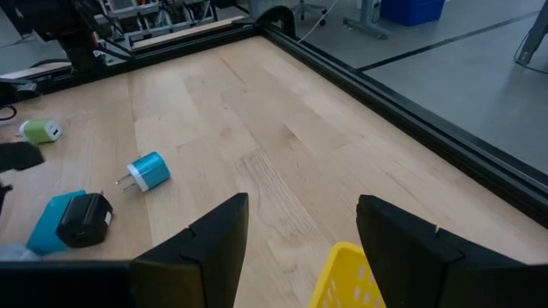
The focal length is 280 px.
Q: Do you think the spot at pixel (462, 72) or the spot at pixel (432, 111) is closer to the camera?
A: the spot at pixel (432, 111)
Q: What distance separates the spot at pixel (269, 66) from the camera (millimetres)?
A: 516 millimeters
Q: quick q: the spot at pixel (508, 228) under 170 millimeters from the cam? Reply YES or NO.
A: NO
